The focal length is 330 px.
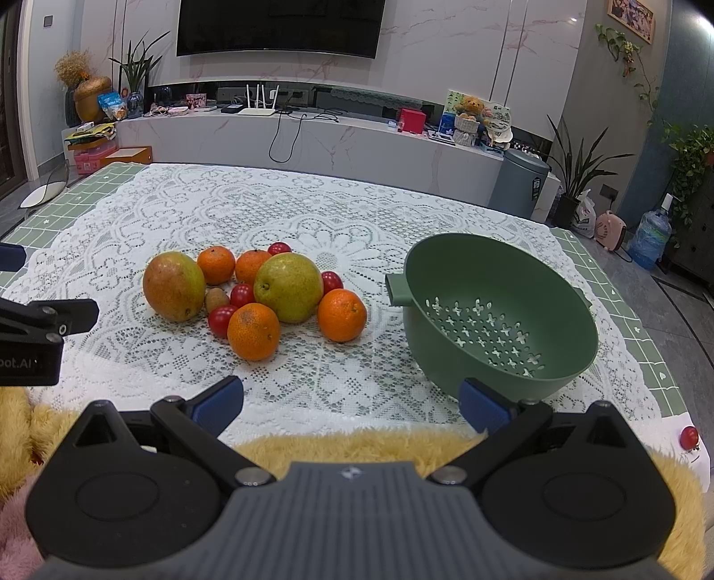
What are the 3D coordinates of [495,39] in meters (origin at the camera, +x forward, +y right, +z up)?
(1.342, 0.820, 1.494)

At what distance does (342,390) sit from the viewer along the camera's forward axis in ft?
0.89

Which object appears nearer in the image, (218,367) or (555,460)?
(555,460)

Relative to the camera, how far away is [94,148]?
1512mm

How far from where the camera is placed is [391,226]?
1.659ft

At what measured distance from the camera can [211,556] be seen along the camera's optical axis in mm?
34

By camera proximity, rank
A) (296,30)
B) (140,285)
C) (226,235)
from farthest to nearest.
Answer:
(296,30) → (226,235) → (140,285)

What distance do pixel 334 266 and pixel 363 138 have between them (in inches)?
57.65

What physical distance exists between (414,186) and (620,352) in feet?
5.15

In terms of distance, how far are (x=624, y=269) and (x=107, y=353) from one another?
238.7 centimetres

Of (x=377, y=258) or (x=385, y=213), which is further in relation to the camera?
(x=385, y=213)

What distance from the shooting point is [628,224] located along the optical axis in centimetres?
187.6

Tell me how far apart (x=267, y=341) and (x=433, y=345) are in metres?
0.13

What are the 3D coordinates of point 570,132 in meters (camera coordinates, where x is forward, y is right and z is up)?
(1.603, 1.400, 1.071)

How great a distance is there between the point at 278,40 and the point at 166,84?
0.86 metres

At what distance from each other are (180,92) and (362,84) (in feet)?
4.12

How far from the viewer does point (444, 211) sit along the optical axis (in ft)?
1.93

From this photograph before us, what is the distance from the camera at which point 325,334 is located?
0.990ft

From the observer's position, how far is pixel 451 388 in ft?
0.81

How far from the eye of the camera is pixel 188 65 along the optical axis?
1.55m

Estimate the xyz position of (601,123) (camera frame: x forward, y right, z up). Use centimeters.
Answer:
(150.5, 163.7, 115.9)

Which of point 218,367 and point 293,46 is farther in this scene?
point 293,46

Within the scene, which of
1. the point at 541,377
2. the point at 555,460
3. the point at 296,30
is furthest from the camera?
the point at 296,30
